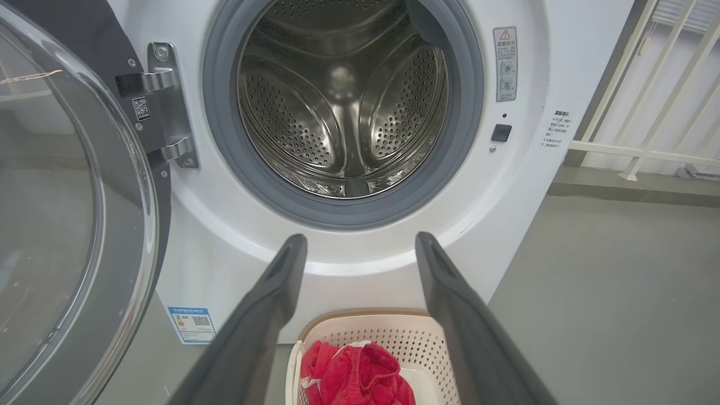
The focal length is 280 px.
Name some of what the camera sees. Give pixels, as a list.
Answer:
- small code sticker (141, 107)

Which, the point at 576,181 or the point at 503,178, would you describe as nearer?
the point at 503,178

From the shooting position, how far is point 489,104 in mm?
342

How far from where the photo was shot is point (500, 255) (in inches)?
17.67

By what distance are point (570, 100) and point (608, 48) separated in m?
0.061

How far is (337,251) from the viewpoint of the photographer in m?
0.476

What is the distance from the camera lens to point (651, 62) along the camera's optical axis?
111.3cm

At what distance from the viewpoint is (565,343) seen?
671mm

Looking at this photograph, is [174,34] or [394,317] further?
[394,317]

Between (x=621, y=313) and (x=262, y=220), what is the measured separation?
1.041 meters

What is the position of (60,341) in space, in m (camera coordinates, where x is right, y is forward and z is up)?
(-0.246, 0.209, -0.105)

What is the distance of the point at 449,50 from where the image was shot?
0.319 meters

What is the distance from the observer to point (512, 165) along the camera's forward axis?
380 millimetres

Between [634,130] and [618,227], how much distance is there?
0.503 metres

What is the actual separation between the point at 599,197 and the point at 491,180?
1.291 meters

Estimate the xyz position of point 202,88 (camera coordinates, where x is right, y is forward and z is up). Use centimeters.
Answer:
(-18.1, 30.8, 14.5)

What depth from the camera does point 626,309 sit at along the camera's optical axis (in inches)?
31.32

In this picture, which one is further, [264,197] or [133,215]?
[264,197]
